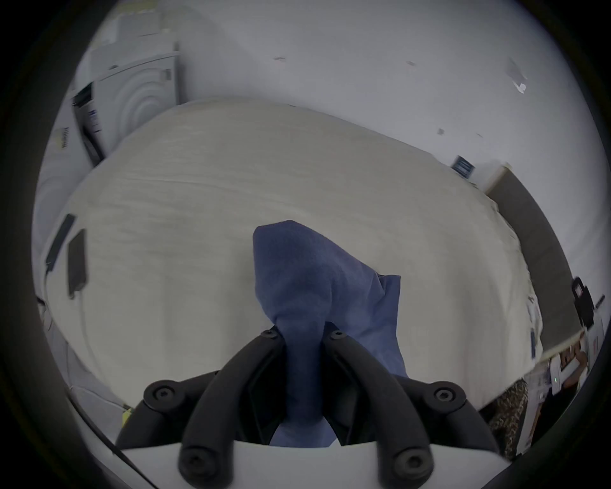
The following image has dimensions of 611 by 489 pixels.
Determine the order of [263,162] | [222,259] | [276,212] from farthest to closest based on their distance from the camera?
[263,162]
[276,212]
[222,259]

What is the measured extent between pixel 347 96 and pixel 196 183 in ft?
2.957

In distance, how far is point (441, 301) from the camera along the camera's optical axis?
288 millimetres

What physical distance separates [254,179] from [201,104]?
2.395ft

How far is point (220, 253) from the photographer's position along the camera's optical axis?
0.829 ft

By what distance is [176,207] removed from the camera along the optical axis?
0.277m

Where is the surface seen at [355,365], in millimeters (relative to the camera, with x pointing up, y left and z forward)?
(-51, -21, 63)

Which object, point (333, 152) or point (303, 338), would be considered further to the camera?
point (333, 152)

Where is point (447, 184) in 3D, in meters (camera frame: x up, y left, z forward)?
(0.278, -0.651, 0.631)

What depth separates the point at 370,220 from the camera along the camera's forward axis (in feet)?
1.166

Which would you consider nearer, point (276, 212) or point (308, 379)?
point (308, 379)

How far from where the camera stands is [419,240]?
36.2 cm

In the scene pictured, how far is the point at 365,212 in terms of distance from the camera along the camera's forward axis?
0.365 meters

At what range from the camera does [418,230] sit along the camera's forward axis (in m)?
0.378

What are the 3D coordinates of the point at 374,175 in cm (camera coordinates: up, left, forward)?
(19.6, -19.2, 46.2)

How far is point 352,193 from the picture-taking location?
0.391 meters

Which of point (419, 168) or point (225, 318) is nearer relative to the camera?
point (225, 318)

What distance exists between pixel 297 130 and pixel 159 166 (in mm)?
444

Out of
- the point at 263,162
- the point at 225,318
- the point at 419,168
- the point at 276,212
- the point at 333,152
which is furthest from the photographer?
the point at 419,168

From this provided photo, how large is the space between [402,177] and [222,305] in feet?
1.982

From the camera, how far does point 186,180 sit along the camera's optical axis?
316 mm

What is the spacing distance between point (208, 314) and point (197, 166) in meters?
0.330

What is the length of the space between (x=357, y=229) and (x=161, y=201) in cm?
39.1
